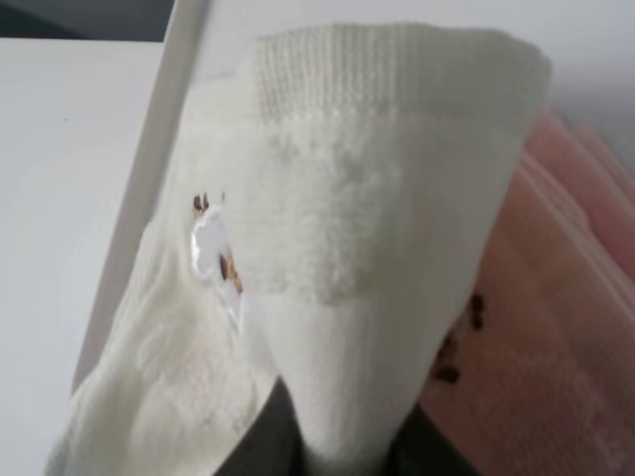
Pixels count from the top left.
is the spot at pixel column 19, row 320 further away than 0.6 m from cam
Answer: nope
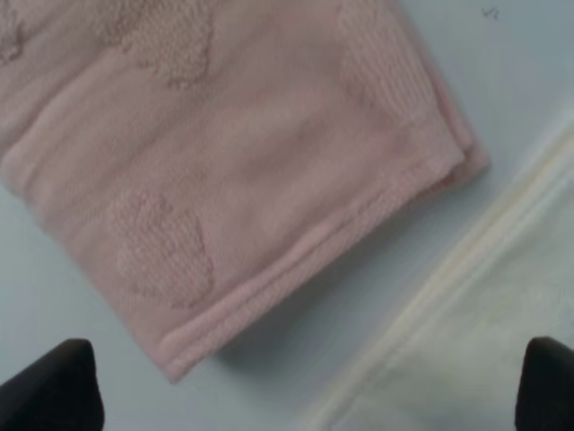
is the spot at pixel column 47, row 218 further away than 0.3 m from cam
Answer: nope
